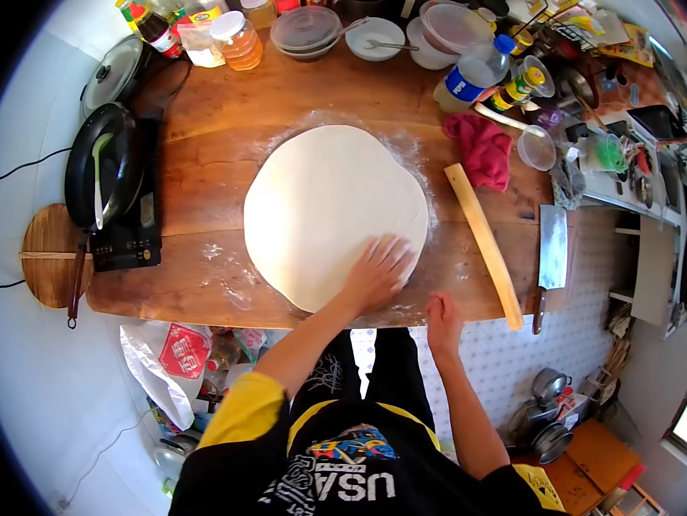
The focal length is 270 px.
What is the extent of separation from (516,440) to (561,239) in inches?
68.30

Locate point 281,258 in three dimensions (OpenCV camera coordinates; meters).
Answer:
(-0.125, 0.001, 0.526)

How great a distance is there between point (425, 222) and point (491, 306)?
0.262 metres

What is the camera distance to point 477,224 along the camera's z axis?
490 millimetres

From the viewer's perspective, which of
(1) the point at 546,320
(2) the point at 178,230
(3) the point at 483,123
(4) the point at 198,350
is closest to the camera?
(3) the point at 483,123

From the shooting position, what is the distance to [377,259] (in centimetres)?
51.3

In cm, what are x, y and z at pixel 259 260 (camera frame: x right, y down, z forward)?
(-17.6, 0.5, 53.2)

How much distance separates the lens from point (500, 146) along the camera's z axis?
49.2cm

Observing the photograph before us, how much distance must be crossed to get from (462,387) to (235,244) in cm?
51.4

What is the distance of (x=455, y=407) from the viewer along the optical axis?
1.154ft

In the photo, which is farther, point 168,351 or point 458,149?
point 168,351

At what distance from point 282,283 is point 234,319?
0.500 ft

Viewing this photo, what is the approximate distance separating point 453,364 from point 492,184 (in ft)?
1.241

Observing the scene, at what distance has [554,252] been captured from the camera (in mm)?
529

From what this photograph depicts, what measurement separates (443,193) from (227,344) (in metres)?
1.090

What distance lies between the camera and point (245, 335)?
109.3 centimetres

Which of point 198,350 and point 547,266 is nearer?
point 547,266

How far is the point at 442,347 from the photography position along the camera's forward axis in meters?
0.407

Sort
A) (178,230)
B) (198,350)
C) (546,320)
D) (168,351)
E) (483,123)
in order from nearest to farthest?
1. (483,123)
2. (178,230)
3. (168,351)
4. (198,350)
5. (546,320)

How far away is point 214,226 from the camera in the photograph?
524mm

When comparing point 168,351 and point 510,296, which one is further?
point 168,351

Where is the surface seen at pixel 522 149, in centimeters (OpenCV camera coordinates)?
(40.5, -25.6, 47.2)

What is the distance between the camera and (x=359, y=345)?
128.8 cm
